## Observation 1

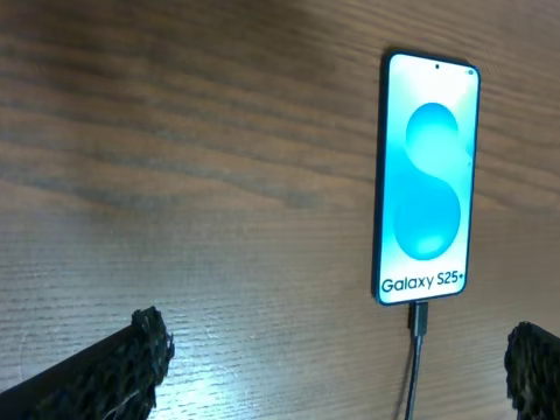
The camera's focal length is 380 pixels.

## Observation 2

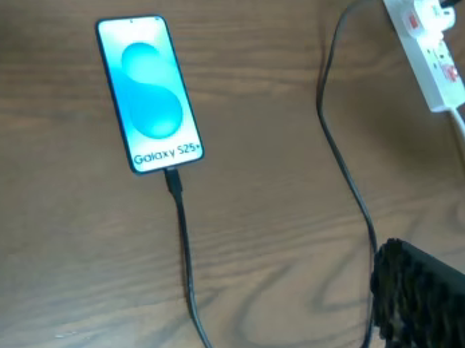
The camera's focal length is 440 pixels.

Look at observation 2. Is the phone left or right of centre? left
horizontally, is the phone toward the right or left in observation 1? right
